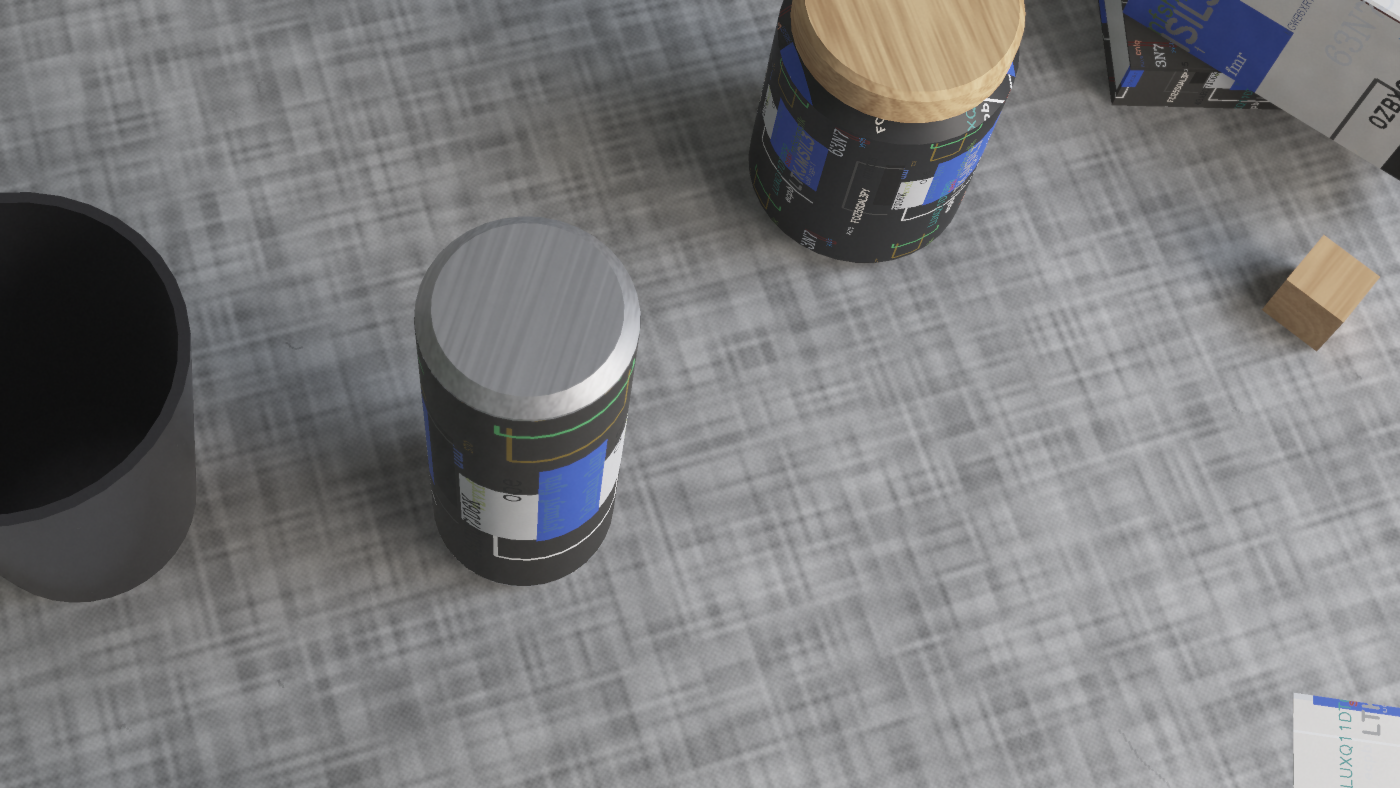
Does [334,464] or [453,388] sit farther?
[334,464]

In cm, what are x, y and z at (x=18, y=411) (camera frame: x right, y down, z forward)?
(-19.7, 0.5, 55.5)

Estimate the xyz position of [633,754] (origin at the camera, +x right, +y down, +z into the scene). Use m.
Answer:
(-0.019, 0.102, 0.545)

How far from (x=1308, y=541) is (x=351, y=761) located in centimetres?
29.4

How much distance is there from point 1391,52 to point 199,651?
39.2 centimetres

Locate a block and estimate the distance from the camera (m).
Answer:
[1321,293], 0.600 m

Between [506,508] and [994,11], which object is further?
[994,11]

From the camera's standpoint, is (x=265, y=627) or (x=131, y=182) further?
(x=131, y=182)

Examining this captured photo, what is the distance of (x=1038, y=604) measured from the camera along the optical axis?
574 mm

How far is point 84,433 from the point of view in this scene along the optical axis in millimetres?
563

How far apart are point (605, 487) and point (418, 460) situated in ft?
0.274

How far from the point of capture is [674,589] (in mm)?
565

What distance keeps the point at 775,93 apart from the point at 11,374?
0.232 metres

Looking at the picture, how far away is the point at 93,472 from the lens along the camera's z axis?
1.833 feet

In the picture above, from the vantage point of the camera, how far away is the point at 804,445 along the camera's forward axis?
1.926ft

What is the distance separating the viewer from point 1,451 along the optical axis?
0.559m

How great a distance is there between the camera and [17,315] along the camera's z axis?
52.2cm

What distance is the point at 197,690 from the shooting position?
21.28 inches
